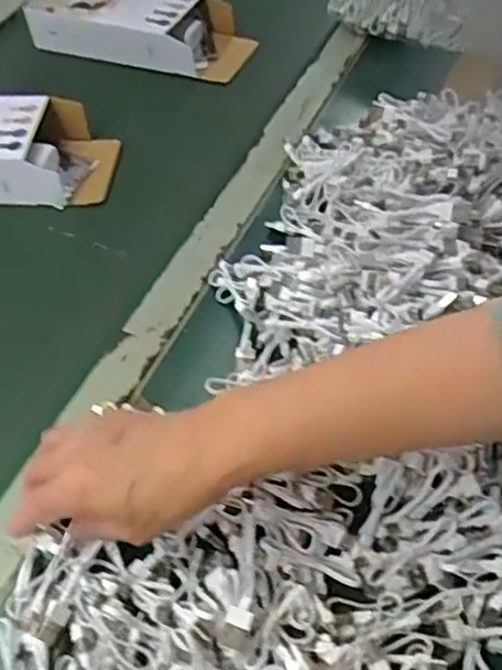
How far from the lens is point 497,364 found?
0.347m

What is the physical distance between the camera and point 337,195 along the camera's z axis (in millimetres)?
590

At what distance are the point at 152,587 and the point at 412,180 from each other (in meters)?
0.359

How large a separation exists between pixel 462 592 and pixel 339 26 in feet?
2.045

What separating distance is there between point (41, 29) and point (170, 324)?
464 millimetres

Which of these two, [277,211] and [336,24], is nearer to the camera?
[277,211]

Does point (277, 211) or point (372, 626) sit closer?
point (372, 626)

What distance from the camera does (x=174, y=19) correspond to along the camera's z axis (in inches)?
30.29

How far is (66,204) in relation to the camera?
2.192ft

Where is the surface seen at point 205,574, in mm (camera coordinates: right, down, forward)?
(-28, 143, 425)

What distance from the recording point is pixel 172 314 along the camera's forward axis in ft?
1.895

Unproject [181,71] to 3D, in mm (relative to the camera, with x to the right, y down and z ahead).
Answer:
(-78, -292, 787)

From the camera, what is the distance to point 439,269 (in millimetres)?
484

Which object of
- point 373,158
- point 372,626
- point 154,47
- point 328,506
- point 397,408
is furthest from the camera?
point 154,47

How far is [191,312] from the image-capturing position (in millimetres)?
582

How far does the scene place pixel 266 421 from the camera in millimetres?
353

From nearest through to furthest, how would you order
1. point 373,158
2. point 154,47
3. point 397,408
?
1. point 397,408
2. point 373,158
3. point 154,47

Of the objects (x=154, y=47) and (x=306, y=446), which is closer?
(x=306, y=446)

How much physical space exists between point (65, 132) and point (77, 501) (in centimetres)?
45.2

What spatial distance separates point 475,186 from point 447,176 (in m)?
0.027

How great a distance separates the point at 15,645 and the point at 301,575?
17.1 centimetres

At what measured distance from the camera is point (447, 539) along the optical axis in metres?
0.432

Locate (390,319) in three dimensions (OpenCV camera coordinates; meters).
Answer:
(0.089, -0.010, 0.461)
